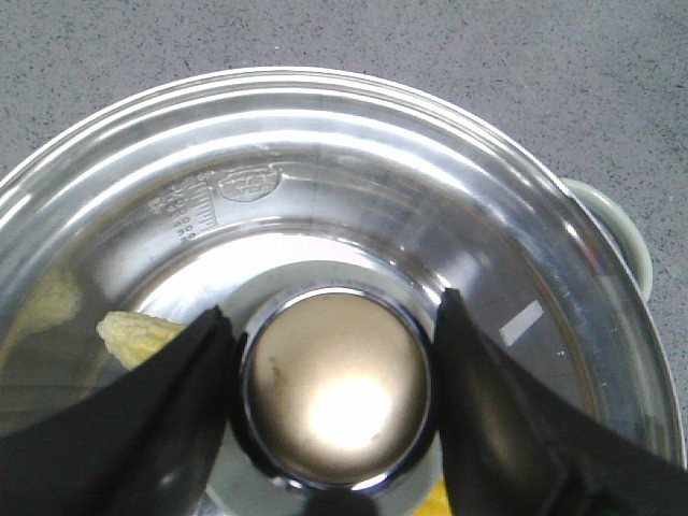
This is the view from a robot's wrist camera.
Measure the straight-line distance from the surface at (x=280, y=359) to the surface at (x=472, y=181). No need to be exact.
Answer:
13 centimetres or so.
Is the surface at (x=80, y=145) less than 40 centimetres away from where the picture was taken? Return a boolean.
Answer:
True
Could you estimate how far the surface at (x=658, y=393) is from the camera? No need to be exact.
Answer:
18 centimetres or so.
